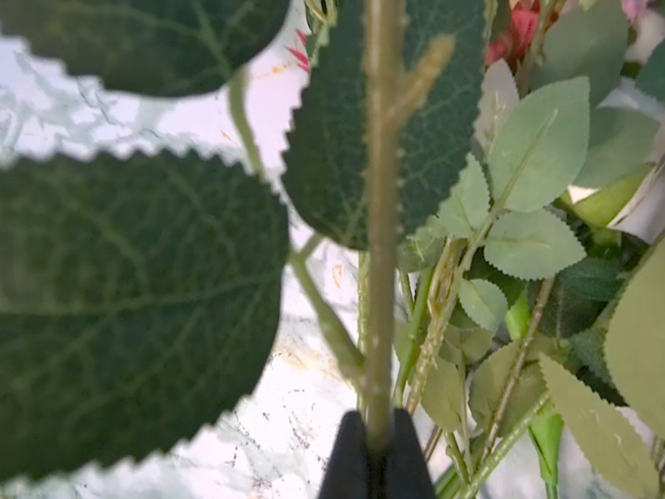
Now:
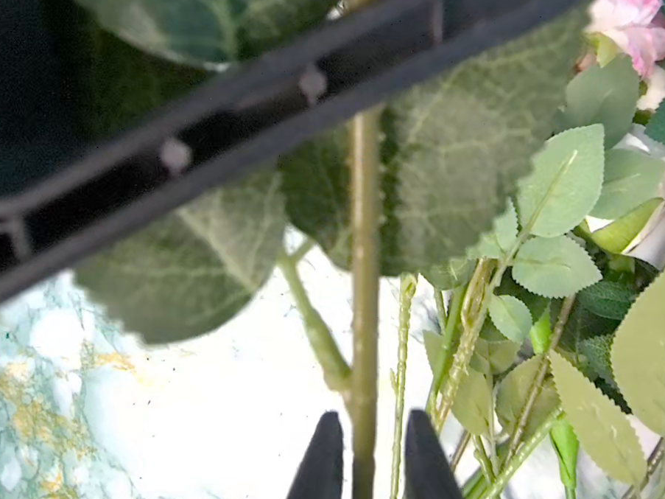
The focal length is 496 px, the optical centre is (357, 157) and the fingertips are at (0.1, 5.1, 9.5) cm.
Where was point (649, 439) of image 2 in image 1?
[648, 436]
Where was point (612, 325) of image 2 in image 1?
[598, 307]
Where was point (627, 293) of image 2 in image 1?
[614, 270]
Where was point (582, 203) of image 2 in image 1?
[563, 171]
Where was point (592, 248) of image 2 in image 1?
[574, 221]
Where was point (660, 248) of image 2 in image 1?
[651, 219]
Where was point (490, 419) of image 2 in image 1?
[463, 414]
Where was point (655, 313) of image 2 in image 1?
[652, 300]
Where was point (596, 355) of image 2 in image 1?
[588, 349]
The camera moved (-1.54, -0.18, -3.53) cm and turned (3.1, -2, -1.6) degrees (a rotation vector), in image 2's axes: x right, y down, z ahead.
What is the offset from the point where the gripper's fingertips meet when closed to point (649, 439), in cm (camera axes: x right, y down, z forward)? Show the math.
Same point in image 1: (648, 436)
Lens distortion: small
Corrected for the turn = (648, 436) rotated by (-3.1, 2, 1.6) degrees = (673, 488)
Disparity in y = 488 − 439 = 49 px
Pixels from centre = 488 − 157 = 331 px
Depth = (focal length × move down − pixels from centre × move ahead) ÷ disparity = (496 × (-0.18) − 331 × (-3.53)) ÷ 49 = (-89.28 − (-1168.43)) ÷ 49 = 1079.15 ÷ 49 = 22.0 cm
Right of the camera ≈ 12.9 cm
Down from the camera ≈ 11.7 cm
From the fingertips = (right, down, depth) − fingertips = (12.9, 11.7, 22.0) − (0.1, 5.1, 9.5) = (12.8, 6.6, 12.5) cm
Is that point where the fingertips would close? no
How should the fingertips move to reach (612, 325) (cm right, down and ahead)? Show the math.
Same point in image 1: (598, 307)
Lens distortion: small, but non-square pixels can throw off triangulation
Depth by eye ≈ 24.4 cm
Right of the camera ≈ 12.5 cm
Down from the camera ≈ 7.7 cm
From the fingertips = (right, down, depth) − fingertips = (12.5, 7.7, 24.4) − (0.1, 5.1, 9.5) = (12.4, 2.6, 14.9) cm
Is that point where the fingertips would close? no
